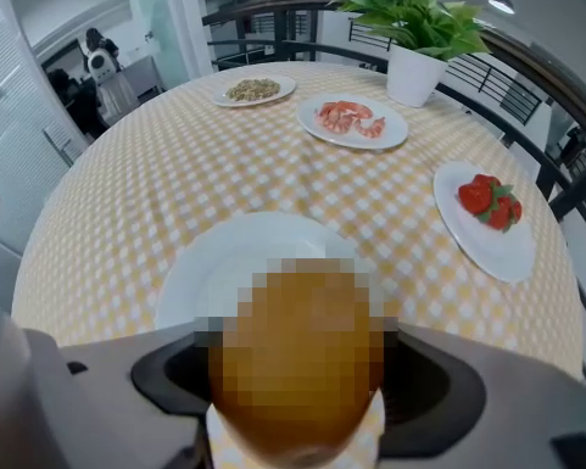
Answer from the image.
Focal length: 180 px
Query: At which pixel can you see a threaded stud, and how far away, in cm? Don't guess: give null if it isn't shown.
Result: null
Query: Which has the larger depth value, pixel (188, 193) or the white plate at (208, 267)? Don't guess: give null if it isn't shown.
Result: Pixel (188, 193)
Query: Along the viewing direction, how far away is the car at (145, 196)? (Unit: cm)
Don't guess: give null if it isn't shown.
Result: null
